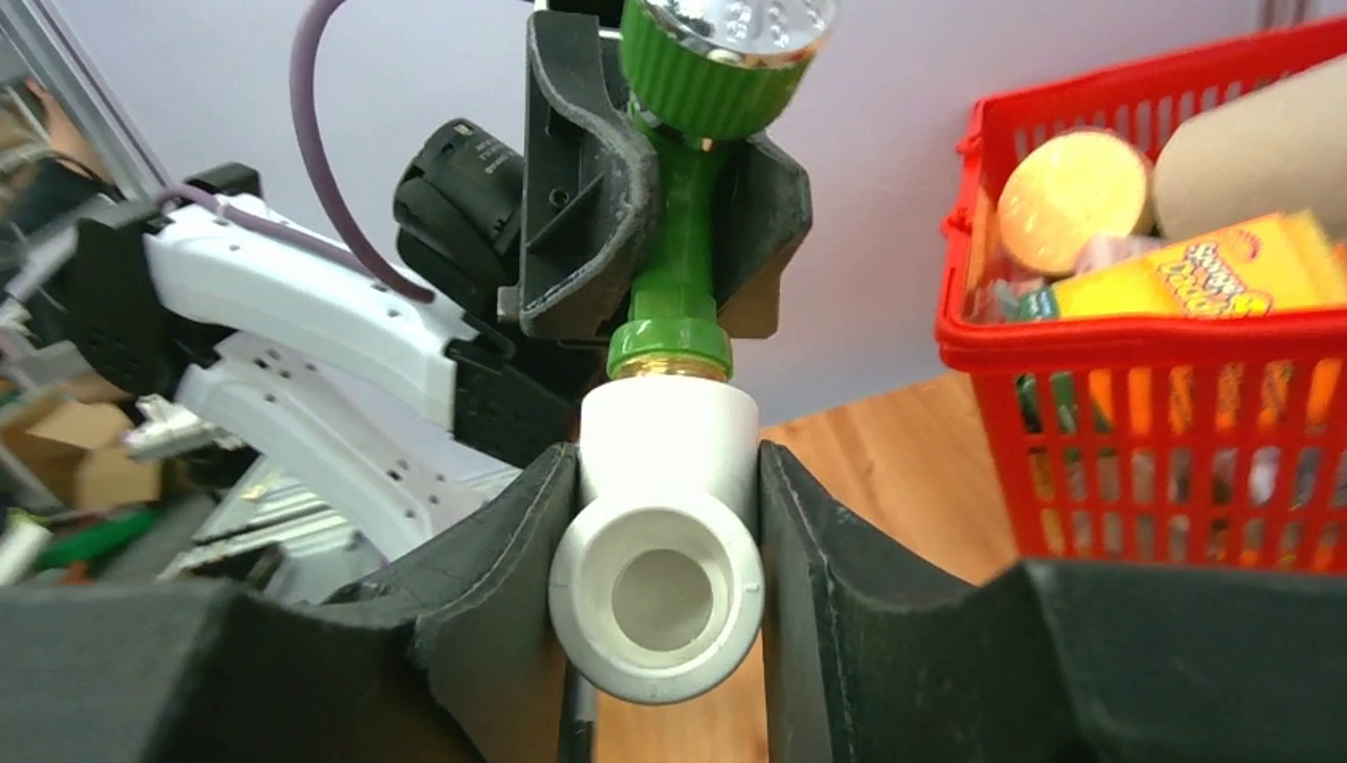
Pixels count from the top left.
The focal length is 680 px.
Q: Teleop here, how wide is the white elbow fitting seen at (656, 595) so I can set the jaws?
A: 1.2 in
